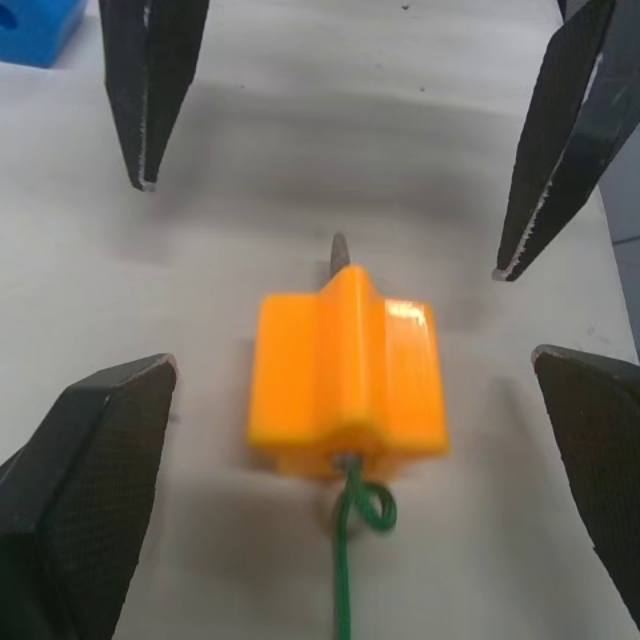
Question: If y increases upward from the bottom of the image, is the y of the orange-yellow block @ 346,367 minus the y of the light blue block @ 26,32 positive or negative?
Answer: Negative

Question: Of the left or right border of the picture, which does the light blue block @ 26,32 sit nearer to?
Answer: Left

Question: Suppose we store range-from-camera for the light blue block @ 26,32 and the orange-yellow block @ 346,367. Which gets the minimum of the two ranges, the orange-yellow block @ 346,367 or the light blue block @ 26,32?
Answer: The orange-yellow block

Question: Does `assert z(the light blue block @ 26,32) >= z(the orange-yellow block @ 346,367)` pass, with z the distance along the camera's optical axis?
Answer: Yes

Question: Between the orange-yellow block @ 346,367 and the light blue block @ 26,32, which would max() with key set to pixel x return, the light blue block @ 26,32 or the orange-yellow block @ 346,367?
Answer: The orange-yellow block

